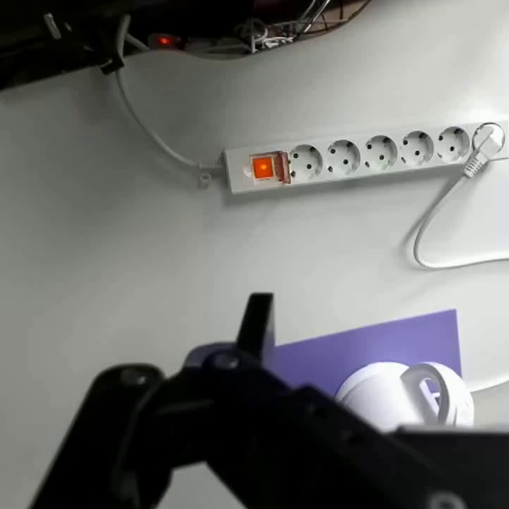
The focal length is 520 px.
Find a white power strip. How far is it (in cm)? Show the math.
Pixel: (295, 163)
Edges: (365, 133), (371, 176)
Apparent size = sqrt((371 - 365)^2 + (176 - 133)^2) = 43 px
True size: about 4.8 cm
Depth = focal length * true size / apparent size = 520 * 4.8 / 43 = 58.0 cm
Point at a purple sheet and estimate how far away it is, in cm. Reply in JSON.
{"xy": [317, 361], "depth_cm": 67.5}
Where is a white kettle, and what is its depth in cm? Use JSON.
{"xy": [387, 394], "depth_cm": 62.4}
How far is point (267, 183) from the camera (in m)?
0.576
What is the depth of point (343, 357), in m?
0.680
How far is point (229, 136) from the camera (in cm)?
57.7
